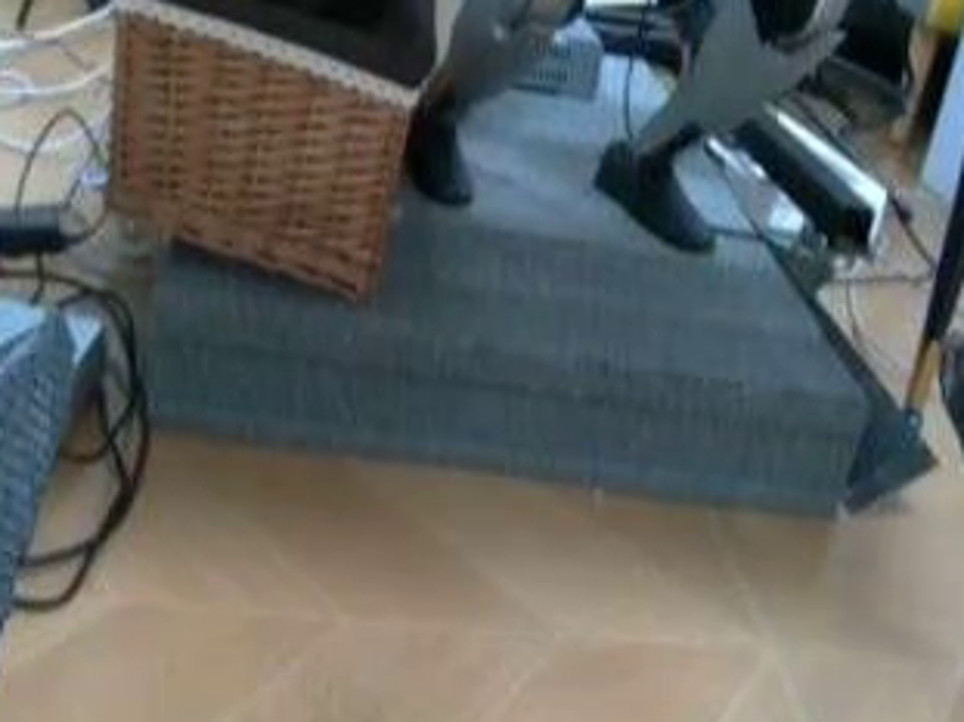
Tip to tip, the wicker basket located at (x=258, y=150) measures about 282 mm.
The estimated depth of the wicker basket located at (x=258, y=150) from the camera is 1009 mm.
